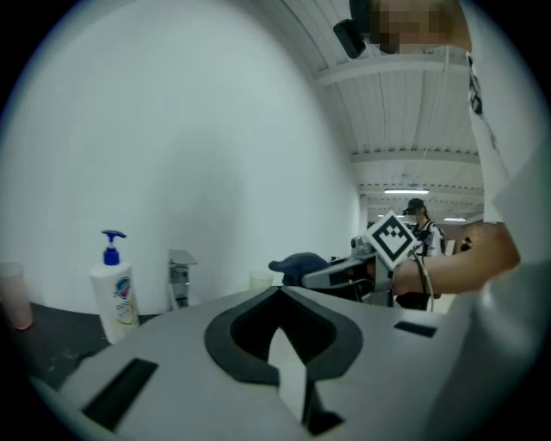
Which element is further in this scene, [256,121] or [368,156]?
[368,156]

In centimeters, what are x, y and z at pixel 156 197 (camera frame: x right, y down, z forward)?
(-27.9, -5.4, 23.7)

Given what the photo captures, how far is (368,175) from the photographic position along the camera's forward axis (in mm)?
2735

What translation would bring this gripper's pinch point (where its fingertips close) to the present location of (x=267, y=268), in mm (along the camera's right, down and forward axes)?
(-47, 152, 434)

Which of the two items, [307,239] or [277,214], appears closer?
[277,214]

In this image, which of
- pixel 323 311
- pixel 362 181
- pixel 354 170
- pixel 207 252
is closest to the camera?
pixel 323 311

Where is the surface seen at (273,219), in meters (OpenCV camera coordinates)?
(-0.013, -0.007, 0.557)

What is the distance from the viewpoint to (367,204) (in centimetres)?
379.6

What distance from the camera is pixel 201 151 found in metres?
0.308

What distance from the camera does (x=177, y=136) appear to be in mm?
253

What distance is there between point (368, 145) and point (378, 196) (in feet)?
7.856

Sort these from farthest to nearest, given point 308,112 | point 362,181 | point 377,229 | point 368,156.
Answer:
point 362,181 → point 368,156 → point 308,112 → point 377,229

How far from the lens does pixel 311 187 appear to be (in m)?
0.845

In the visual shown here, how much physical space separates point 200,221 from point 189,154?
184 millimetres

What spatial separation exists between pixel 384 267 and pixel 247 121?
579 millimetres

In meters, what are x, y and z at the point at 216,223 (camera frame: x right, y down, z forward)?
(-0.177, 0.008, 0.364)

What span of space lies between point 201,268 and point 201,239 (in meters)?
0.086

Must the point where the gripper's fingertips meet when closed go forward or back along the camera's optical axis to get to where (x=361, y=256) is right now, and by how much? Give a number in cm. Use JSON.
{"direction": "forward", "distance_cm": 7.9}

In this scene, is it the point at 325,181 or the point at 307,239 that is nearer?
the point at 307,239

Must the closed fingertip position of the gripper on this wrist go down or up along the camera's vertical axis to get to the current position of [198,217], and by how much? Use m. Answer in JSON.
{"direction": "up", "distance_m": 0.063}

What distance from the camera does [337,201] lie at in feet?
4.531

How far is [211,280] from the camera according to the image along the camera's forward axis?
0.355 m

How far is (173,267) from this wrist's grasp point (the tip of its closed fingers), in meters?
0.239

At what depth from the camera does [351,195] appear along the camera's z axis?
7.370ft

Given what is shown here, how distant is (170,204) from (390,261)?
17.47 inches

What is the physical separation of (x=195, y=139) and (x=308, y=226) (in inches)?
29.18

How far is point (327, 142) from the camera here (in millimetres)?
1139
